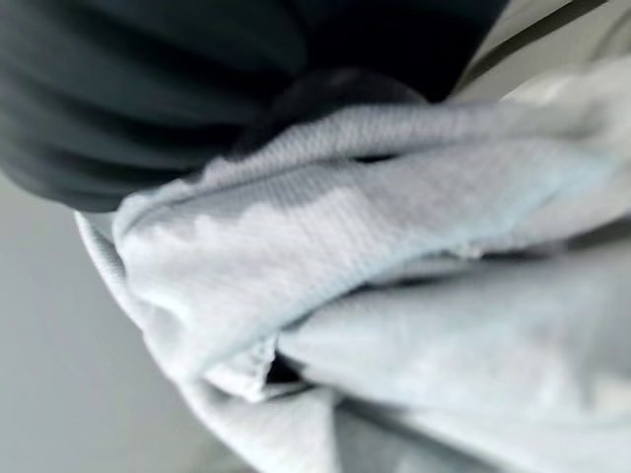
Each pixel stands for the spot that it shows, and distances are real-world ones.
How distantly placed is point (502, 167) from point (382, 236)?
32 mm

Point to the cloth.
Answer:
[394, 247]

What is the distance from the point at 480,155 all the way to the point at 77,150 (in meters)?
0.086

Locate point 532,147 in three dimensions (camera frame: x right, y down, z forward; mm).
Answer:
(52, -23, 70)

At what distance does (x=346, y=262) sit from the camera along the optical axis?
6.7 cm

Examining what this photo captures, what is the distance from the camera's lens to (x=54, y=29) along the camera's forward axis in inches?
1.67

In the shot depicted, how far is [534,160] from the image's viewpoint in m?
0.069

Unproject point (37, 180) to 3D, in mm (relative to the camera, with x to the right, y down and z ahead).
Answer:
(-60, -16, 71)

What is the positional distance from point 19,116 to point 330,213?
6.1 cm

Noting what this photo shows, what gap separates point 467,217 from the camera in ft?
0.221

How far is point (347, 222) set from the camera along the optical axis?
0.066 m

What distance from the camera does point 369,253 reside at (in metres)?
0.066

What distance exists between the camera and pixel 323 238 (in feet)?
0.219

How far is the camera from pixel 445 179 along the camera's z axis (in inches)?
2.72

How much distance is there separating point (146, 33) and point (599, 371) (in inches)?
4.48
